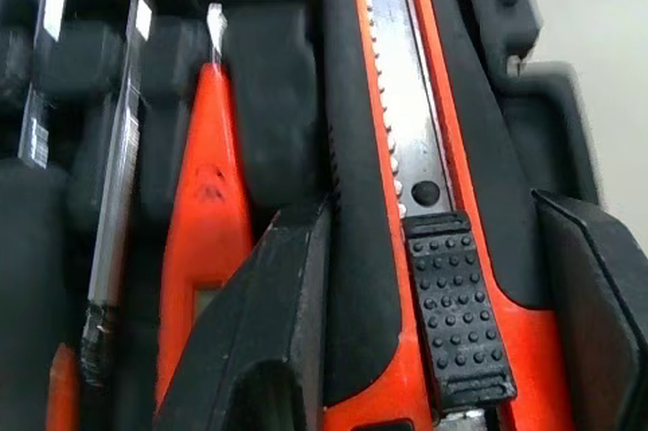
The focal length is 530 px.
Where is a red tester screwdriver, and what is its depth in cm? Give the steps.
Location: (210, 242)
Opposite edges: (175, 203), (249, 216)
Span in the image = sqrt((249 - 175)**2 + (216 - 203)**2) = 75 px
Real span ~ 1.4 cm
Distance from the camera = focal length * real span / span in the image = 530 * 1.4 / 75 = 9.9 cm
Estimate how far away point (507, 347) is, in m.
0.085
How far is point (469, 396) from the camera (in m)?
0.081
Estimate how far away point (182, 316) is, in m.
0.087
